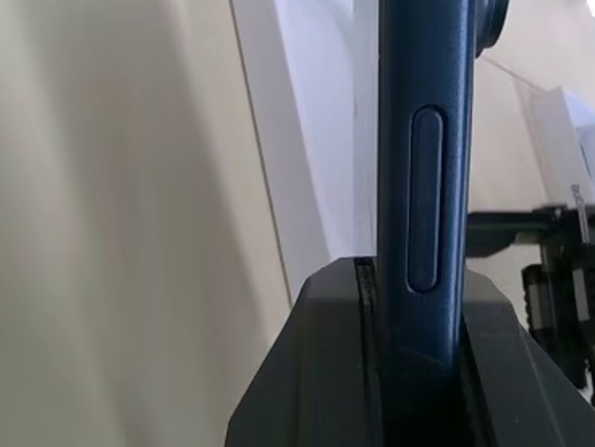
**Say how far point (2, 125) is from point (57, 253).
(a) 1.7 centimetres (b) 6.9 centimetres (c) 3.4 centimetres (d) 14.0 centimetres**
c

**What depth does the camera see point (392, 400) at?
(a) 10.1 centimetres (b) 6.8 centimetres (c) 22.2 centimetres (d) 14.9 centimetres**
b

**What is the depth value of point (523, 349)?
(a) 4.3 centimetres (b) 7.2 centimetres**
b

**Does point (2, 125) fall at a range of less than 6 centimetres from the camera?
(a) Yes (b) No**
b

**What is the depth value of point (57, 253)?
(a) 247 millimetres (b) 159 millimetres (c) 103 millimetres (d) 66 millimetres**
b

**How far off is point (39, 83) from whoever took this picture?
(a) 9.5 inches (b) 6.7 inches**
b

